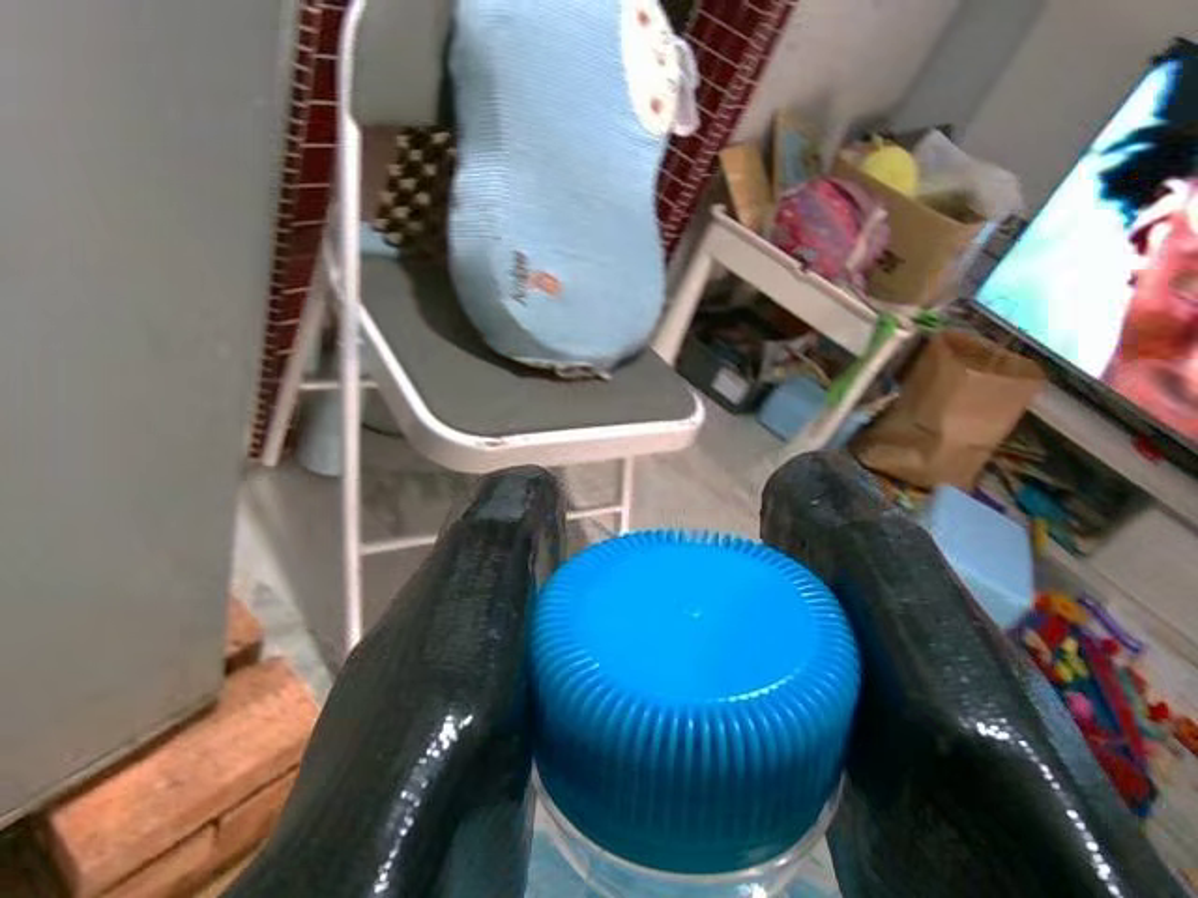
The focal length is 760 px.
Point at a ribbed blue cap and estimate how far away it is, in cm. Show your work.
Location: (691, 695)
Endpoints: (536, 711), (852, 721)
Span in pixels = √((852 − 536)² + (721 − 711)²) = 316 px
Physical span ≈ 2.7 cm
Distance = focal length × physical span ÷ span in pixels = 760 × 2.7 ÷ 316 = 6.5 cm
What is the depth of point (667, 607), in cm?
6.9
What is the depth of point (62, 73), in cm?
28.5
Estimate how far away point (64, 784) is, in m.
0.578
